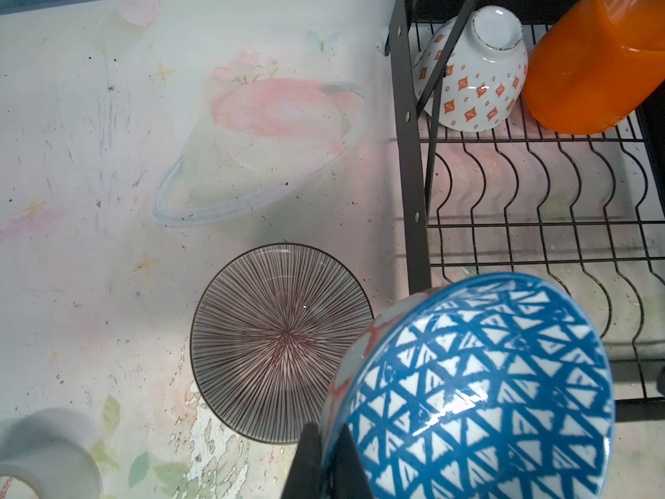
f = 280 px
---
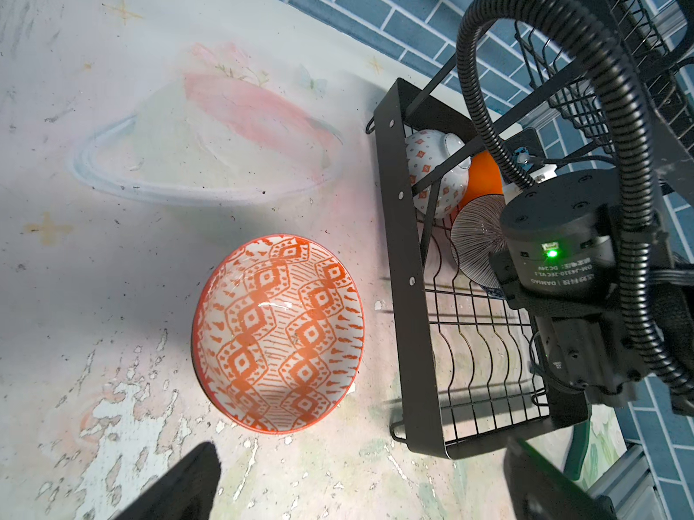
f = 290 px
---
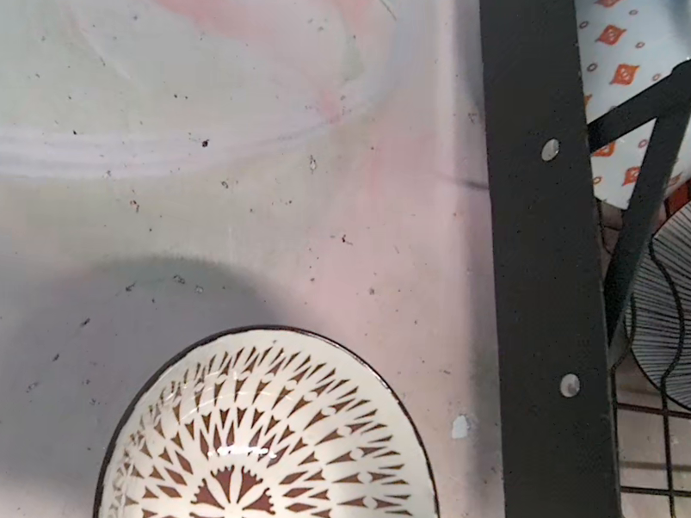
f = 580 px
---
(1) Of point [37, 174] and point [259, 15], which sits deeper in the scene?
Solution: Point [259, 15]
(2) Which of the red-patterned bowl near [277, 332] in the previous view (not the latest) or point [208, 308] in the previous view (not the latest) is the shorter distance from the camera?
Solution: Point [208, 308] in the previous view (not the latest)
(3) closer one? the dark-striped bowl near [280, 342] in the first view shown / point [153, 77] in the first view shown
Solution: The dark-striped bowl near [280, 342] in the first view shown
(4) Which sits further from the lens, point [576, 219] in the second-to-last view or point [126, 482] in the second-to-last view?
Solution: Point [126, 482] in the second-to-last view
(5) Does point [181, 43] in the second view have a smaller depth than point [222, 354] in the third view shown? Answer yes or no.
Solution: No
